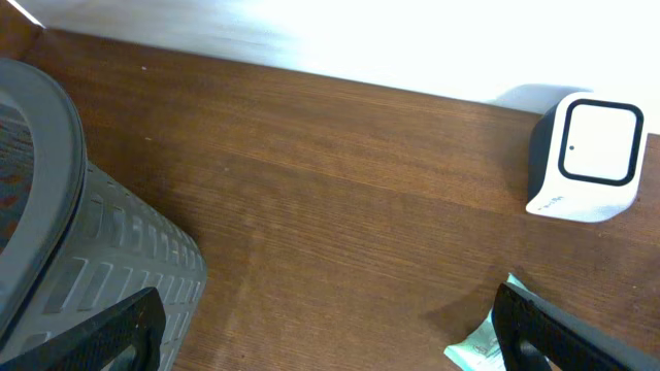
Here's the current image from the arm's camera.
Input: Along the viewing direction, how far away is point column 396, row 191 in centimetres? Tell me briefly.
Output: It's about 42.5 cm away.
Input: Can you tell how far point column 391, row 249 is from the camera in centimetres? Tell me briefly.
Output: Roughly 40.0 cm.
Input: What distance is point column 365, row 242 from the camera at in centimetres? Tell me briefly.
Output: 40.5 cm or so.
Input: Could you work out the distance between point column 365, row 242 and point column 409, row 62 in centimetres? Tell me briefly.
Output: Around 23.5 cm.
